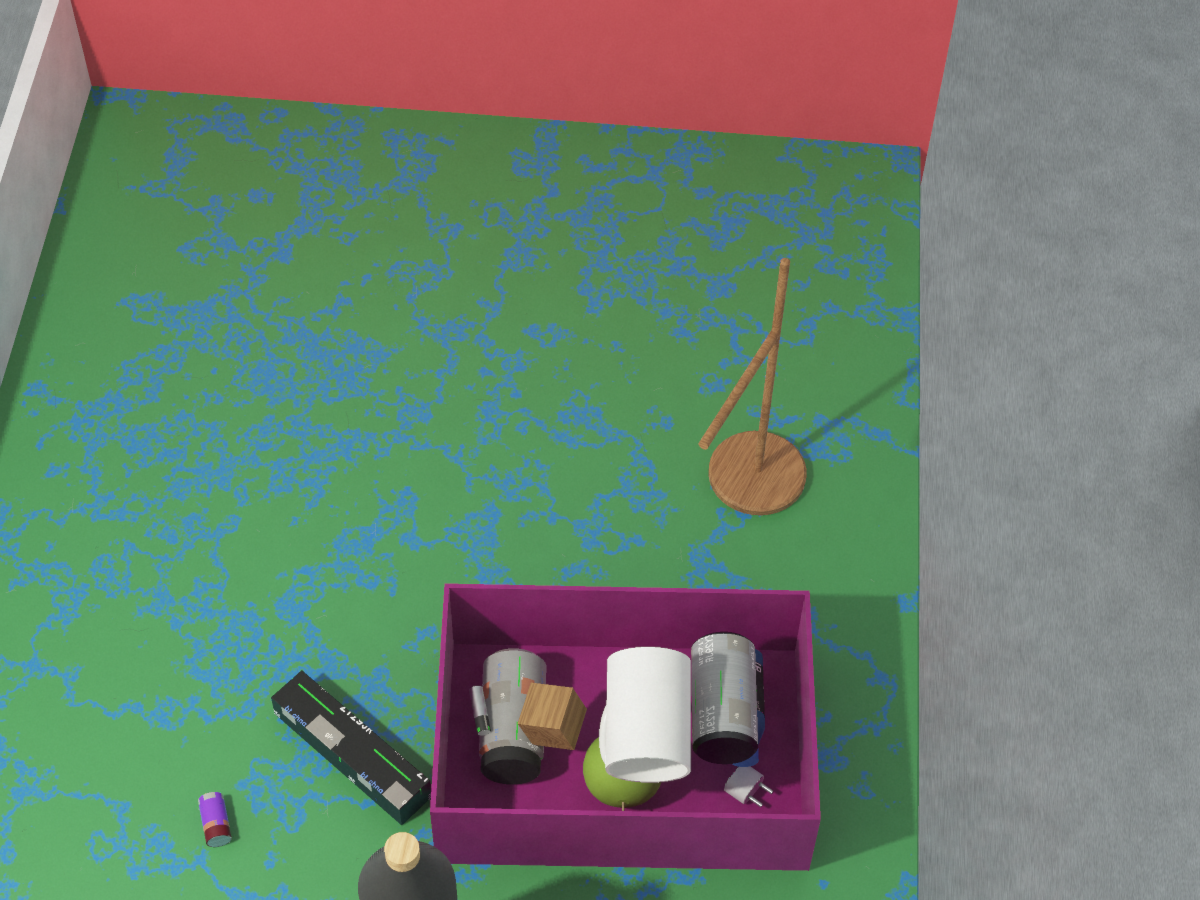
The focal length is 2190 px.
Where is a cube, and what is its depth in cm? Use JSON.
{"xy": [552, 716], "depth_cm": 219.3}
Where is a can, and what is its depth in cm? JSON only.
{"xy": [724, 698], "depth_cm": 219.8}
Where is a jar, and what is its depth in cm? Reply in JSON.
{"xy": [504, 712], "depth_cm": 224.8}
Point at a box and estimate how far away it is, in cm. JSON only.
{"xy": [352, 747], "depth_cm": 225.6}
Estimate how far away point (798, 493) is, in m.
2.477
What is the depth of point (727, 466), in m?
2.495
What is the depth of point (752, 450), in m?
2.508
